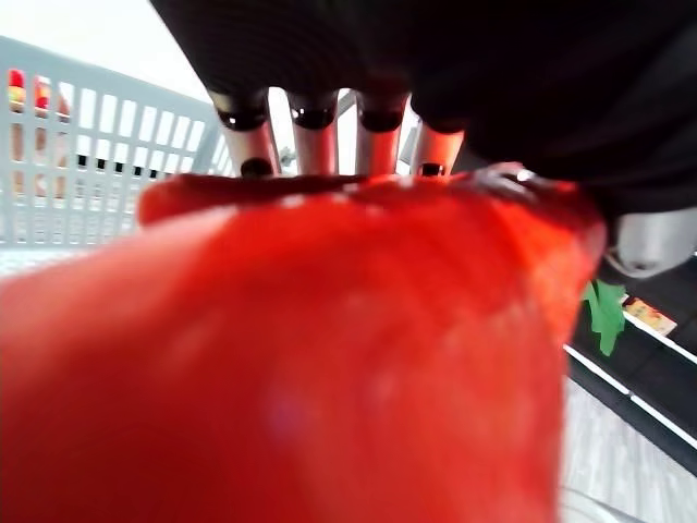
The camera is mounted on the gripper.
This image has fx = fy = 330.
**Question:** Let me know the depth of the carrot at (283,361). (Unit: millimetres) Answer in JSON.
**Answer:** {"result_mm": 44}

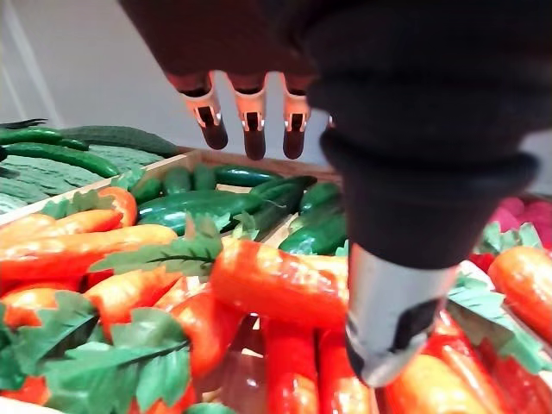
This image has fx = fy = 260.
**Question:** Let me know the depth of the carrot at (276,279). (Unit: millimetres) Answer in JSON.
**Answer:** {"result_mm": 121}

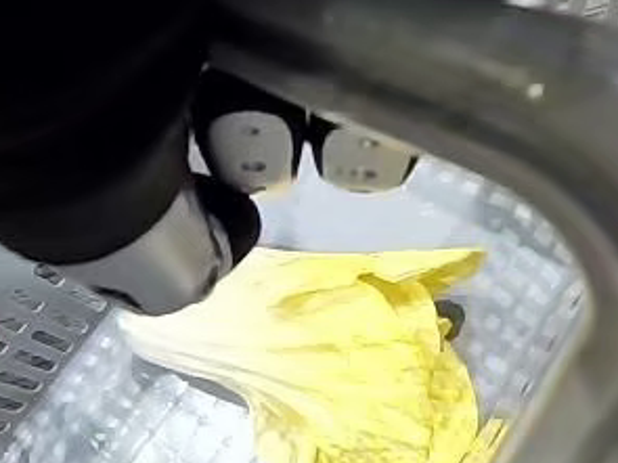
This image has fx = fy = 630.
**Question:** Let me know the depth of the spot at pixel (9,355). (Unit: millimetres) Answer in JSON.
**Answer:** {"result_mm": 316}

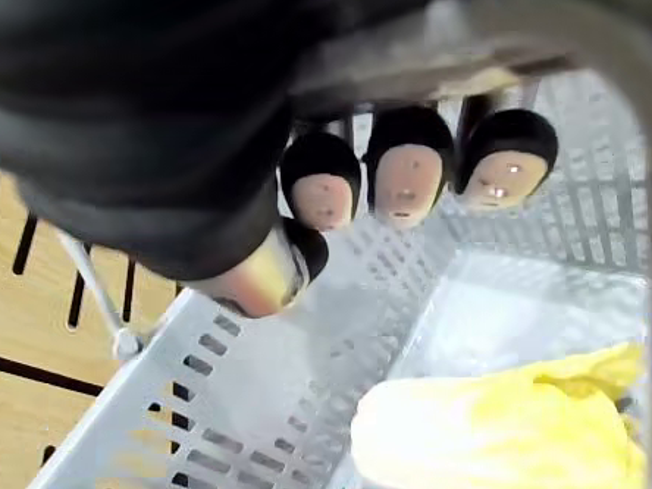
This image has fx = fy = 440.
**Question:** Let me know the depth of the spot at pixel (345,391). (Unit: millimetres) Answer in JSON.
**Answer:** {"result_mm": 310}

